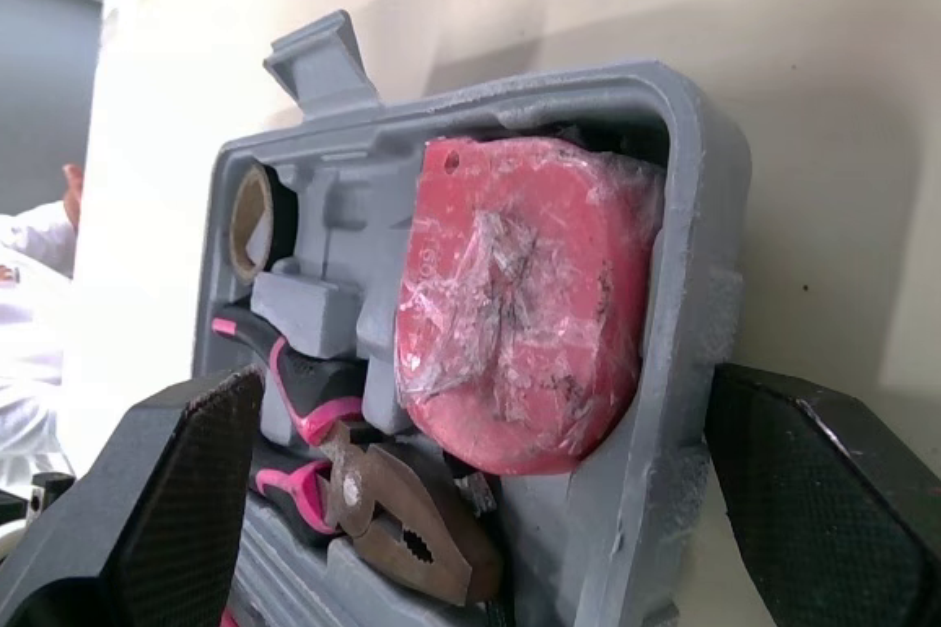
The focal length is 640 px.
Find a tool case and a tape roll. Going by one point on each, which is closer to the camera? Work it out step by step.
Tool case: pixel (599, 533), depth ≈ 9.5 cm
Tape roll: pixel (262, 232), depth ≈ 20.9 cm
Depths: 9.5 < 20.9
Closer to the camera: tool case
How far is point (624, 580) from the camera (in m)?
0.09
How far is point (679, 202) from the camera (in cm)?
7.9
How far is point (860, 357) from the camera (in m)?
0.09
